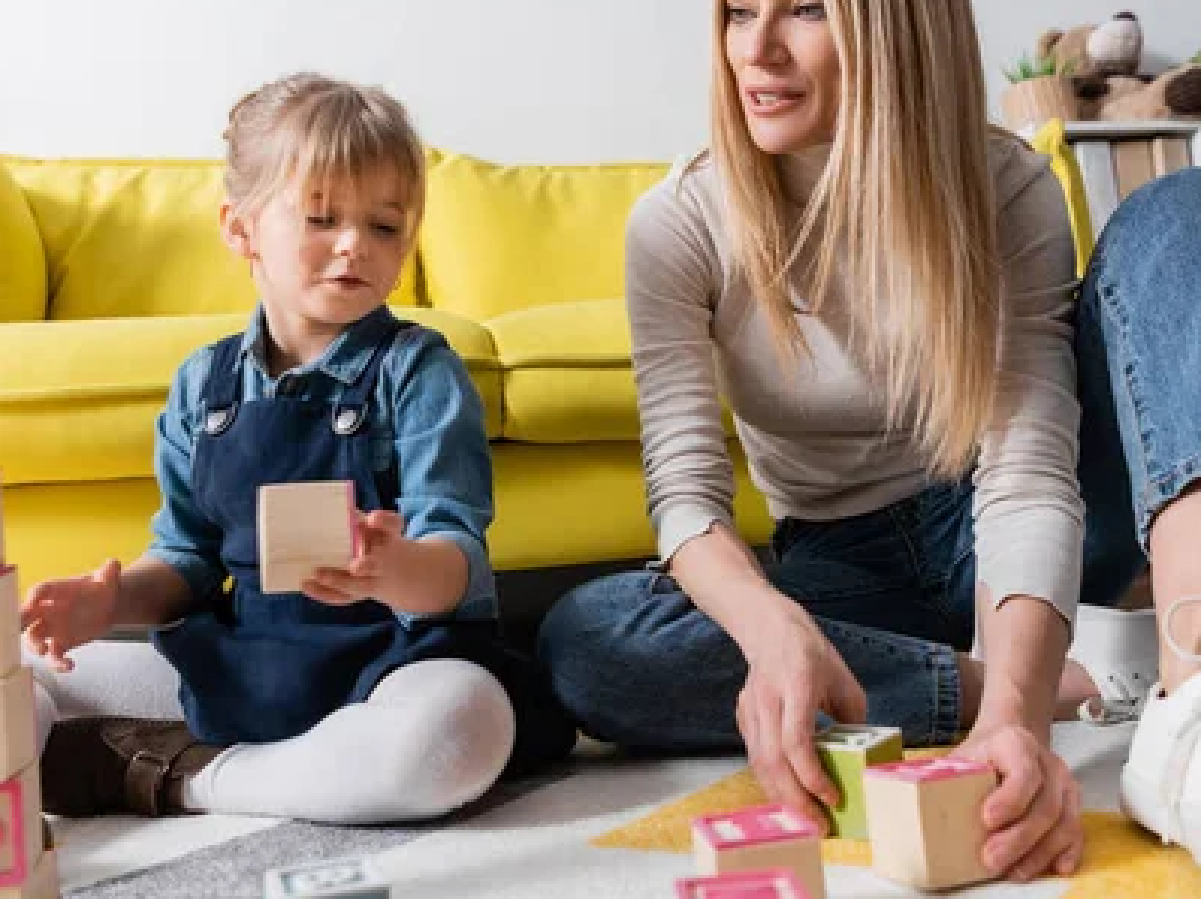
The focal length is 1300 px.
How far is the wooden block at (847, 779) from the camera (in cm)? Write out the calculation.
Edge pixels: (859, 725), (859, 841)
Actual size ≈ 6.7 cm
Apparent size = 841 − 725 = 116 px
Depth = focal length × actual size ÷ apparent size = 1300 × 6.7 ÷ 116 = 75.1 cm
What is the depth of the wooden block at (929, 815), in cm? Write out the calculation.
Edge pixels: (932, 757), (932, 892)
Actual size ≈ 6.9 cm
Apparent size = 892 − 757 = 135 px
Depth = focal length × actual size ÷ apparent size = 1300 × 6.9 ÷ 135 = 66.4 cm
